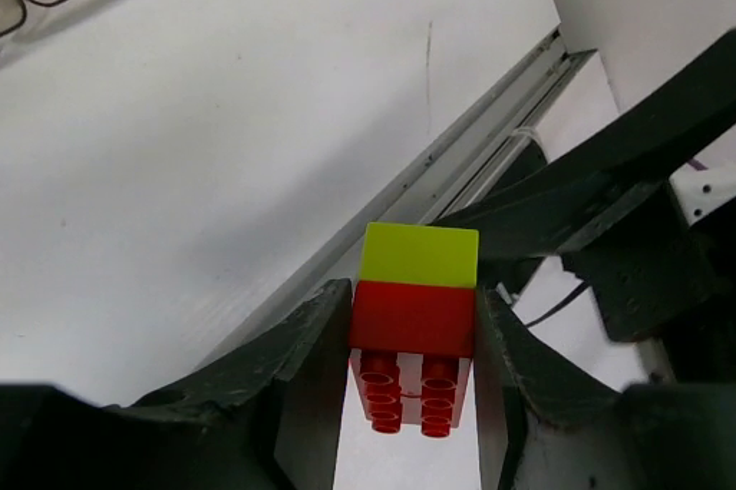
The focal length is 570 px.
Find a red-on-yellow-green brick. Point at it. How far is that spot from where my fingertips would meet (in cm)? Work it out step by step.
Where the fingertips would meet: at (410, 297), depth ≈ 14.9 cm
Red-on-yellow-green brick: at (409, 254), depth ≈ 15.4 cm
Forward = object depth - fingertip depth = 15.4 - 14.9 = 0.5 cm
Right of the fingertips ≈ 0.0 cm
Down from the fingertips ≈ -1.1 cm
Straight-line distance = √(forward² + right² + down²) = √(0.5² + 0.0² + (-1.1)²) = 1.2 cm
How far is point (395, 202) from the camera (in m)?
0.471
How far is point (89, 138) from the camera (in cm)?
29.7
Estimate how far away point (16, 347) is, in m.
0.271
